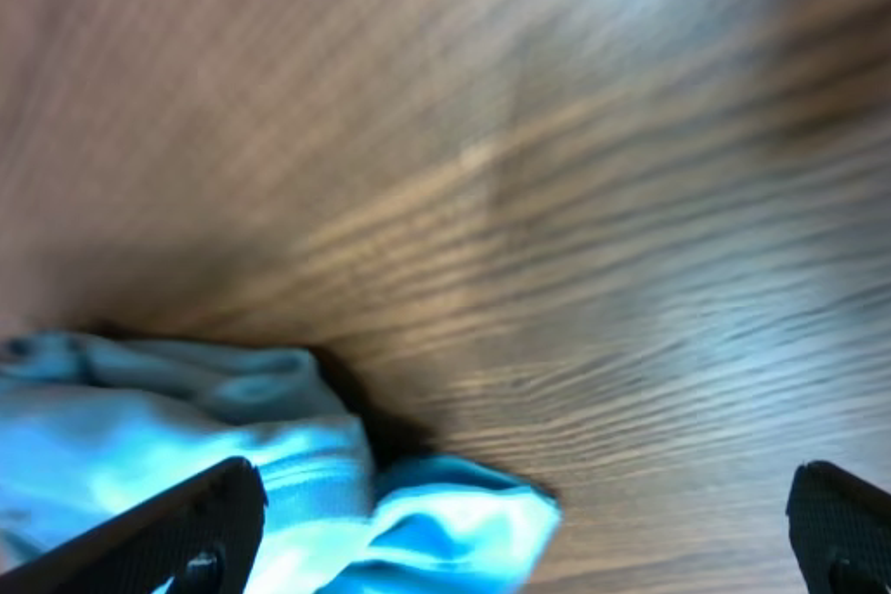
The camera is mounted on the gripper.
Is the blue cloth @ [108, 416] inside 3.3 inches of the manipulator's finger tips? No
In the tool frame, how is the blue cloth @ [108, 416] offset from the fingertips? Left: 5.3 inches; down: 1.7 inches; forward: 2.9 inches
